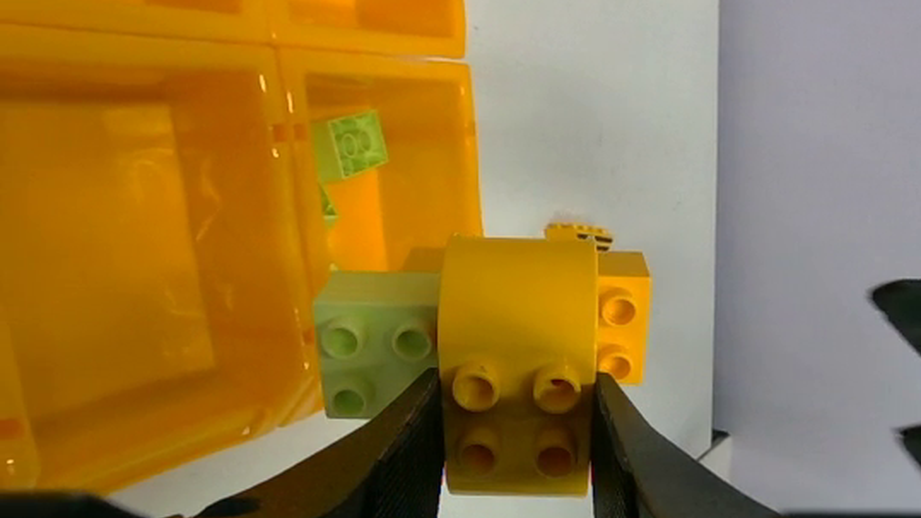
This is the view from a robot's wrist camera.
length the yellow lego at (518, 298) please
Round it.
5cm
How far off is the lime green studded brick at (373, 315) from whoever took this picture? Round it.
14cm
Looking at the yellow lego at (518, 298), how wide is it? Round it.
3cm
